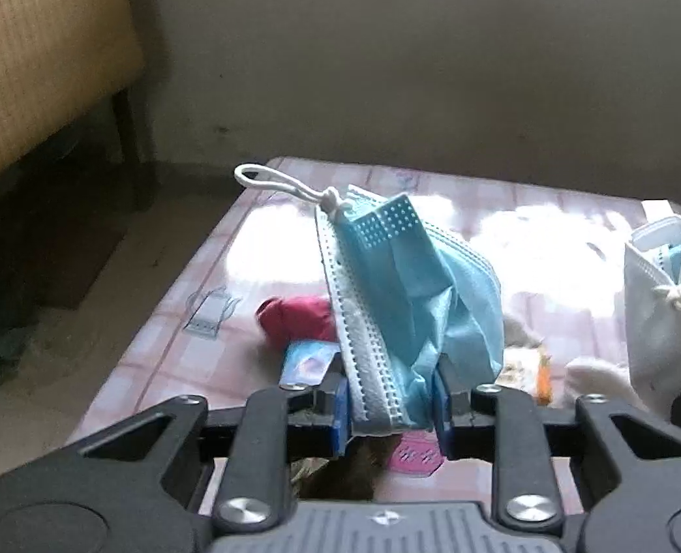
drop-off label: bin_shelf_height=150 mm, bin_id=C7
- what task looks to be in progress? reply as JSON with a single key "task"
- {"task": "picking up or moving a face mask with the gripper"}
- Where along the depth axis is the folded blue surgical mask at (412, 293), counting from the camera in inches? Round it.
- 6 in
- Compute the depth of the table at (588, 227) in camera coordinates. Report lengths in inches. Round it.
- 22 in
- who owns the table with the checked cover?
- Can't tell who owns it from a photo.
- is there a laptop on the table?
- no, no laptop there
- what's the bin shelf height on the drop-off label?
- 150 mm
